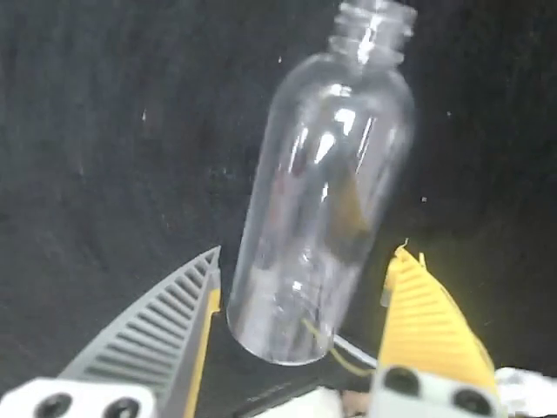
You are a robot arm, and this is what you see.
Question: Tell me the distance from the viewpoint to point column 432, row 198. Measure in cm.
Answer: Point column 432, row 198 is at a depth of 15.3 cm.

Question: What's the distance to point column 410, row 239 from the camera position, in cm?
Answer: Along the camera's viewing axis, point column 410, row 239 is 16.1 cm out.

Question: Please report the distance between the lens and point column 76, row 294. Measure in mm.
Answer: From the viewpoint of this photo, point column 76, row 294 is 169 mm away.

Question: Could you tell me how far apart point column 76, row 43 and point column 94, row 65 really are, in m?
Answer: Point column 94, row 65 lies at a distance from point column 76, row 43 of about 0.008 m.

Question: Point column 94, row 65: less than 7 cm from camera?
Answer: No

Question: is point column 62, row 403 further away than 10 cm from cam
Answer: No

